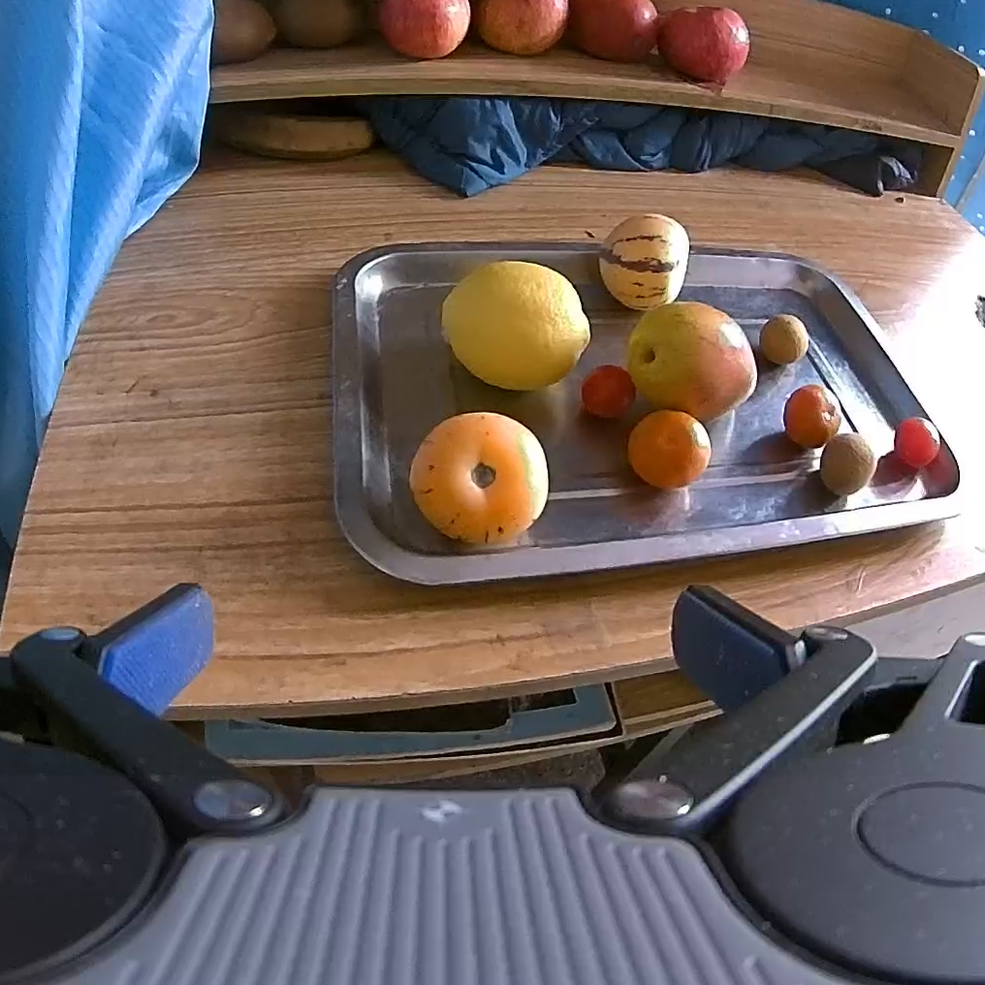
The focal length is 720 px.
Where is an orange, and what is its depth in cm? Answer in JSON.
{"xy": [670, 446], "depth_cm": 26.8}
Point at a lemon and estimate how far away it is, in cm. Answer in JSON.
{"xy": [514, 324], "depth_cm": 28.9}
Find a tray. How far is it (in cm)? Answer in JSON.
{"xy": [762, 494], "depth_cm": 28.3}
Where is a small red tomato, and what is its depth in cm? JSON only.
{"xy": [606, 389], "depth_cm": 29.8}
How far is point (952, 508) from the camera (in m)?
0.265
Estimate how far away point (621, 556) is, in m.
0.244
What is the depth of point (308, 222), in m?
0.407
